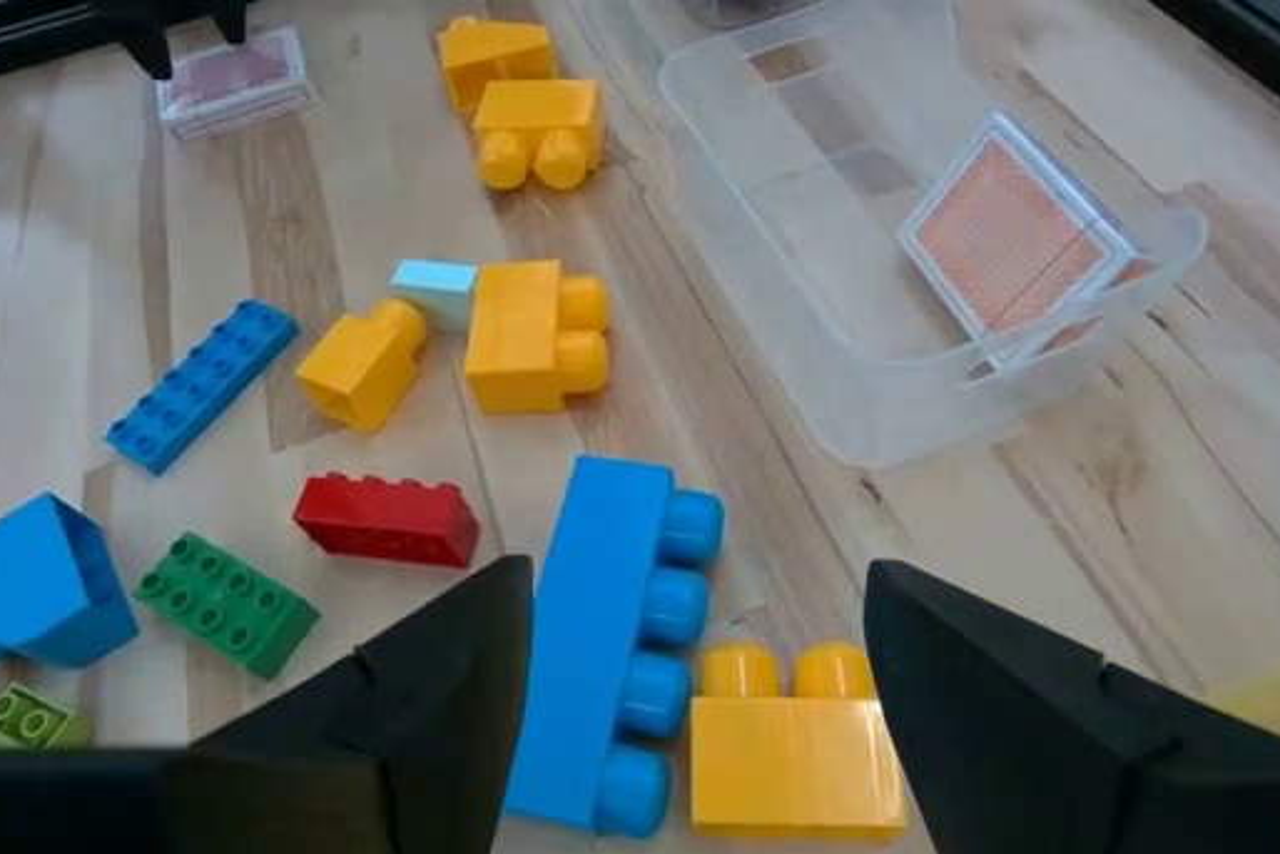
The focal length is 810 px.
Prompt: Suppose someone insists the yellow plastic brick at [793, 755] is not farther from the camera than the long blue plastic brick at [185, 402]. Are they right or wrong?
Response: right

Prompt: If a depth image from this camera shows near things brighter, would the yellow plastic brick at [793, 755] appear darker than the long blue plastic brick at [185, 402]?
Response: no

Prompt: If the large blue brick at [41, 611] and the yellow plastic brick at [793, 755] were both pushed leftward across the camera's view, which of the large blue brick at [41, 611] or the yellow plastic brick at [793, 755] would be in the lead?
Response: the large blue brick

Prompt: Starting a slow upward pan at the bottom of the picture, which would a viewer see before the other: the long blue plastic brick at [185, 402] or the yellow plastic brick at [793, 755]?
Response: the yellow plastic brick

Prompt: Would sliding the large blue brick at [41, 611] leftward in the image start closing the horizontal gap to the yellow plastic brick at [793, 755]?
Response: no

